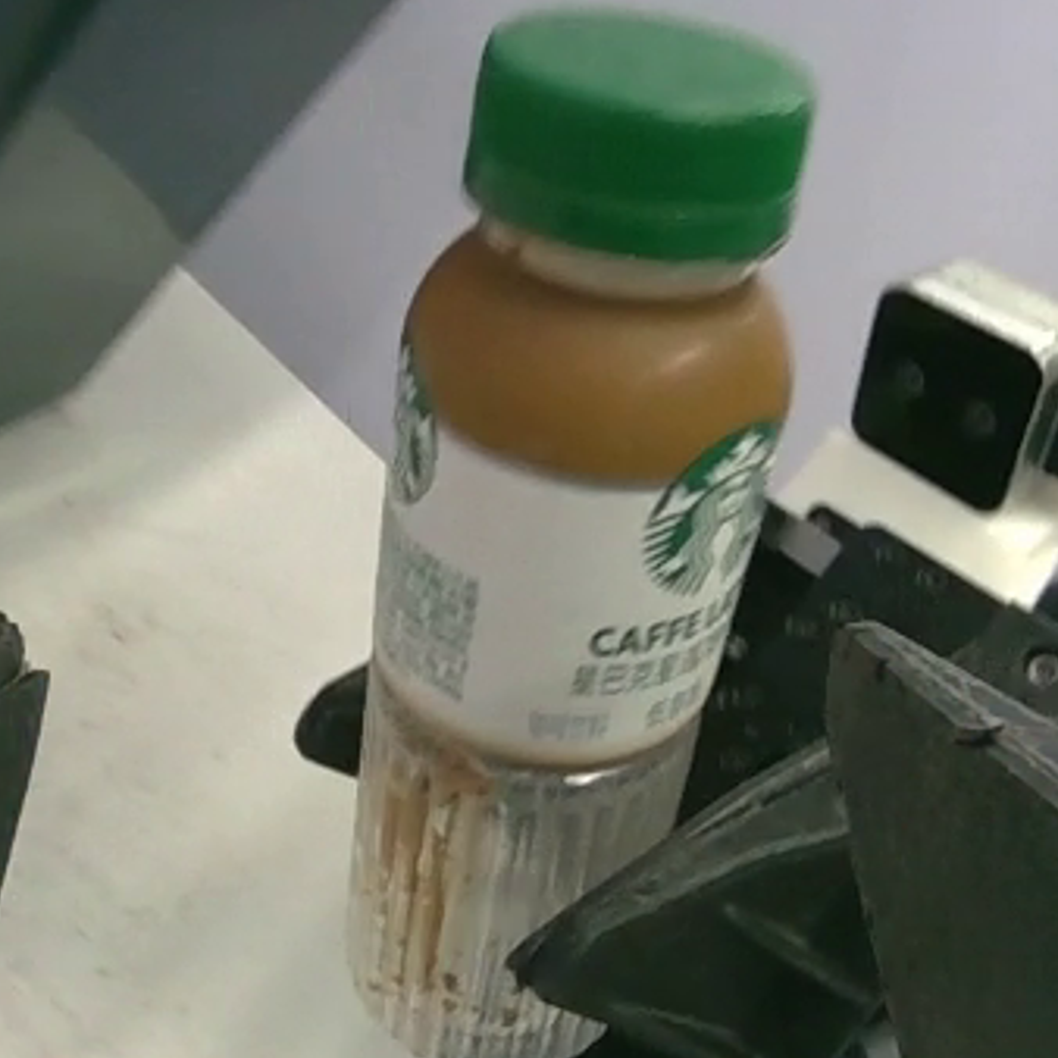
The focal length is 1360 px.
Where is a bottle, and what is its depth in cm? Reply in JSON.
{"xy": [590, 395], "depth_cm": 16.3}
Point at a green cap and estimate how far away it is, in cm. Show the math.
Location: (636, 142)
Edges: (473, 105), (803, 165)
Size in the image = √((803 − 473)² + (165 − 105)²) = 335 px
Physical size ≈ 4.0 cm
Distance from the camera = focal length × physical size ÷ size in the image = 1360 × 4.0 ÷ 335 = 16.2 cm
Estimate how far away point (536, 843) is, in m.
0.203
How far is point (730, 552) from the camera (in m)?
0.186
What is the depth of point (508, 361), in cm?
16.6
